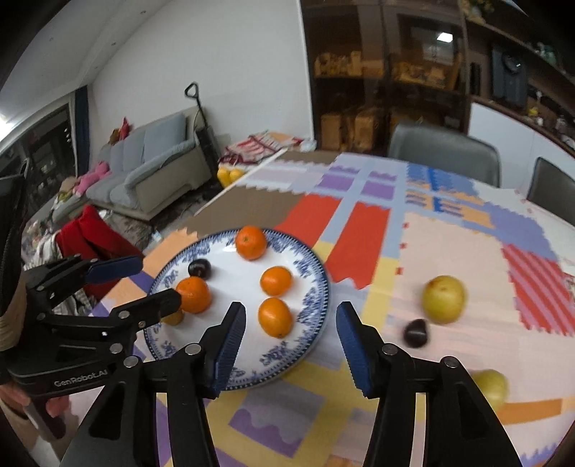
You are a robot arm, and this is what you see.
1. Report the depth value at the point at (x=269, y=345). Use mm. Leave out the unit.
185
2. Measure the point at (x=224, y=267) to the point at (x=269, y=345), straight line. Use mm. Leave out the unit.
125
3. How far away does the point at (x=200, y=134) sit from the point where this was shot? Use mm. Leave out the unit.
1561
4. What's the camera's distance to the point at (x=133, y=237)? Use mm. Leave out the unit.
1648
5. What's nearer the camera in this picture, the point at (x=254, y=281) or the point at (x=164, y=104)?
point at (x=254, y=281)
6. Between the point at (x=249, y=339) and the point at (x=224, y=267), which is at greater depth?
point at (x=224, y=267)
